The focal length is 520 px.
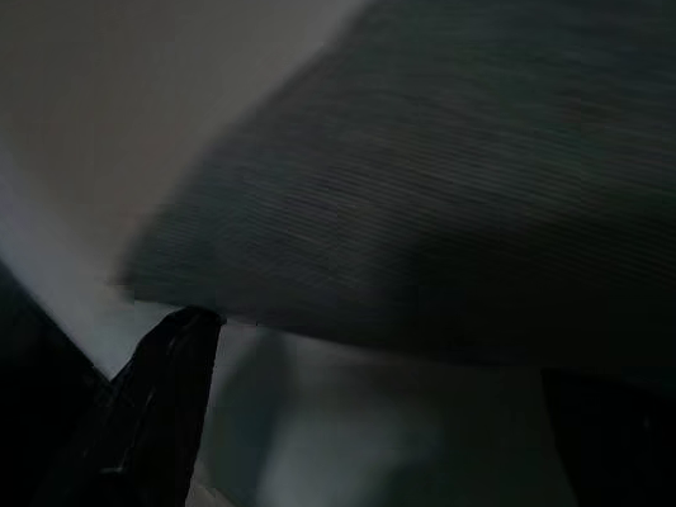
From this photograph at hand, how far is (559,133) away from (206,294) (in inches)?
2.81

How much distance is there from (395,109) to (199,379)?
0.190 feet

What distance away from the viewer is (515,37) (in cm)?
8.0

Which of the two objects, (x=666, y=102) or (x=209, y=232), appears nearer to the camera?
(x=666, y=102)

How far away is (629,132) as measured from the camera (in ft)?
0.226

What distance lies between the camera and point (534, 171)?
2.83 inches

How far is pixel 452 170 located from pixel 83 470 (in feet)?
0.212

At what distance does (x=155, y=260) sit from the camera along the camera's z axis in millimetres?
110

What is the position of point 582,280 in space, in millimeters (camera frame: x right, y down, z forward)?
(34, 4, 71)

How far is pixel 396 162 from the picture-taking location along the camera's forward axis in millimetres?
80

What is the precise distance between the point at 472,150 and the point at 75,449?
69mm

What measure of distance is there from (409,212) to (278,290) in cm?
3.1

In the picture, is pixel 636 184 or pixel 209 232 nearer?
pixel 636 184

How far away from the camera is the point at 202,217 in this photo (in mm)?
102

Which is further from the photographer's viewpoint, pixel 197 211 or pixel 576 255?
pixel 197 211

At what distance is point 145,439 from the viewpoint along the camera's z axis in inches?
2.81

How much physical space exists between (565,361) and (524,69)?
0.045 metres

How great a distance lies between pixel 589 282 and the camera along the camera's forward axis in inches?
2.80

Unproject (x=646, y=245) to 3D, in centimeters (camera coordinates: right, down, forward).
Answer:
(4.0, -0.1, 6.7)

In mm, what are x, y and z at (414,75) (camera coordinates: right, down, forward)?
(13, -30, 86)

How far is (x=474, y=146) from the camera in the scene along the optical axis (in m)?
0.076
